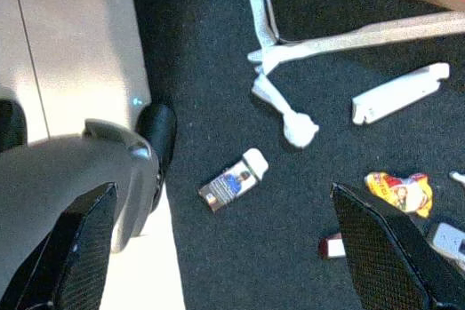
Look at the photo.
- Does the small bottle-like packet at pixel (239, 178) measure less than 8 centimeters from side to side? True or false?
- true
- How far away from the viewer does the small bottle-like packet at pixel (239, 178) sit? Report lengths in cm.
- 61.1 centimeters
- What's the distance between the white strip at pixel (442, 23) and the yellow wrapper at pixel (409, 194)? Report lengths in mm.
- 287 millimeters
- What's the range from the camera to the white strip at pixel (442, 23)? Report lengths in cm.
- 58.5 centimeters
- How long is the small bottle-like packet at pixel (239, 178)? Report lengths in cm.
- 12.3 centimeters
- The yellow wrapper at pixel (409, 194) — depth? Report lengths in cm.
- 60.4 centimeters
